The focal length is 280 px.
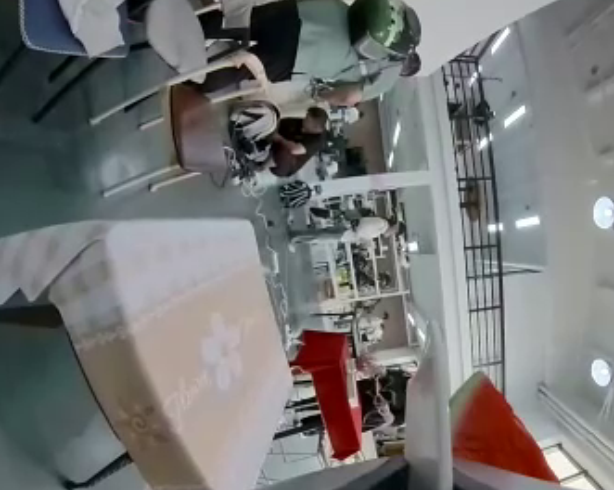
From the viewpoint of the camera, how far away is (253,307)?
879 mm

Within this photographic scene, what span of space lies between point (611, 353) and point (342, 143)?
8282mm

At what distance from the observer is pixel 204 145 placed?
127.7cm

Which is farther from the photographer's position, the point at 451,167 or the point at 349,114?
the point at 349,114

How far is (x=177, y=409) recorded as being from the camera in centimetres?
45.6

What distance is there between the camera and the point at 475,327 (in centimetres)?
468.7

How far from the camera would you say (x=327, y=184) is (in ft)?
16.596

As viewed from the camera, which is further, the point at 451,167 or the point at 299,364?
the point at 451,167

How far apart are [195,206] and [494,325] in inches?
216.05

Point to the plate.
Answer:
(429, 470)

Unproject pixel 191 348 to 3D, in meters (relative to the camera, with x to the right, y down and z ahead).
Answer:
(-0.241, 0.194, 0.558)

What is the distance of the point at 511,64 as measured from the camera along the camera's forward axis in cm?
536.3

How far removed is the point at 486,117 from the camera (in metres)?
4.989

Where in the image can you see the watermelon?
(499, 431)

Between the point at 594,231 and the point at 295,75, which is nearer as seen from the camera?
the point at 295,75

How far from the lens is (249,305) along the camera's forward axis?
85.8cm

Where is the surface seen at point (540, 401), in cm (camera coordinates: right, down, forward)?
(516.5, 347.7, 412.8)

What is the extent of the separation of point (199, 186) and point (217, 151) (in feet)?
2.126

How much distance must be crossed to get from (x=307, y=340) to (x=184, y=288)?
170.4 cm
